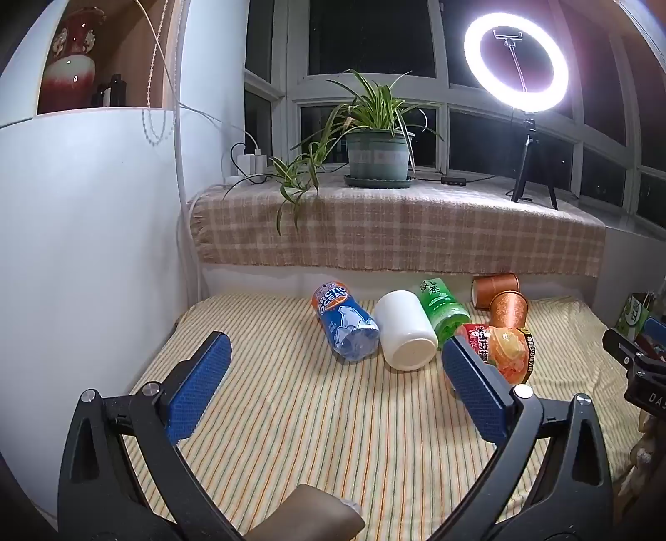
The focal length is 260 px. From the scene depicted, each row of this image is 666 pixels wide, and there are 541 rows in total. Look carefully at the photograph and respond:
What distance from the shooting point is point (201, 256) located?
0.486 metres

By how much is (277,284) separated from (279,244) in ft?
0.289

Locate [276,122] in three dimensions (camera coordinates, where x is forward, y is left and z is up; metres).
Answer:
(1.000, 0.258, 0.632)

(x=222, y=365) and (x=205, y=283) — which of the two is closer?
(x=222, y=365)

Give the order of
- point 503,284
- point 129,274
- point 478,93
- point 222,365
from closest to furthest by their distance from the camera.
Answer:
point 222,365, point 129,274, point 503,284, point 478,93

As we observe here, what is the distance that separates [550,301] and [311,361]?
511 mm

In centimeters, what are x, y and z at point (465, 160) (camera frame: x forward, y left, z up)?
(103.6, -63.1, 49.7)

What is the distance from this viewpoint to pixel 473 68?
36.9cm

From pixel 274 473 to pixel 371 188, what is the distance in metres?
0.473

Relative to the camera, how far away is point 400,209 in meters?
0.404

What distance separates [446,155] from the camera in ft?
3.345

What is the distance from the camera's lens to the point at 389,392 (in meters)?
0.279

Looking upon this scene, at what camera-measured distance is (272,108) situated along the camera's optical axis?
97.6 centimetres

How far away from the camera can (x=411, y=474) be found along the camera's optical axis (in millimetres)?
175

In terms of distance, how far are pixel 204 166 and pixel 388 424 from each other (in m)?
0.590

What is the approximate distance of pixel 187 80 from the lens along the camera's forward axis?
1.206 feet

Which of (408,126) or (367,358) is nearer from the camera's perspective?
(367,358)

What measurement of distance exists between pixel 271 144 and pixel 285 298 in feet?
2.738

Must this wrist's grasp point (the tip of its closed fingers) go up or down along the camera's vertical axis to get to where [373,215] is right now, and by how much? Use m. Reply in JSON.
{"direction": "up", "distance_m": 0.115}

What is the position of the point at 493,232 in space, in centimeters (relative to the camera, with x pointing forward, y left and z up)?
(39.4, -28.7, 5.7)

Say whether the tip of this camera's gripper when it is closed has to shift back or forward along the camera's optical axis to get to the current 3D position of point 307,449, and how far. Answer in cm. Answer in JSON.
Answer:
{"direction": "forward", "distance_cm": 7.9}

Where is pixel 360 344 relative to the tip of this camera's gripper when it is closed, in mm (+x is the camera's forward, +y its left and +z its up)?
(185, -34, -68)

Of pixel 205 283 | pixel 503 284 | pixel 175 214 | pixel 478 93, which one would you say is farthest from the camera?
pixel 478 93

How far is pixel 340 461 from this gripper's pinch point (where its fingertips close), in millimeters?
172

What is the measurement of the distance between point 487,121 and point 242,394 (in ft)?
4.541

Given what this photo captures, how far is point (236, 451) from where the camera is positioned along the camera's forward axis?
0.198 meters

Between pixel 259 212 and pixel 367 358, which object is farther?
pixel 259 212
